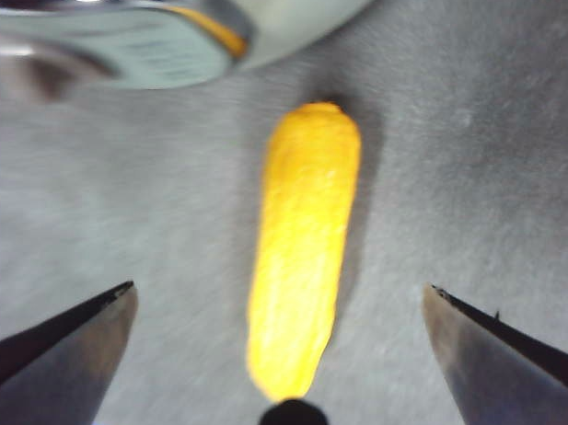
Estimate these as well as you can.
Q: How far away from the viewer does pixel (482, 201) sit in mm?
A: Roughly 195mm from the viewpoint.
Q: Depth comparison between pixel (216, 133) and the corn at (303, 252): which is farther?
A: The more distant is pixel (216, 133).
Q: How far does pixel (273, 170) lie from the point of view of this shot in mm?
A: Approximately 176mm.
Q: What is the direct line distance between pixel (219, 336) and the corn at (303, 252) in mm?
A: ~84mm
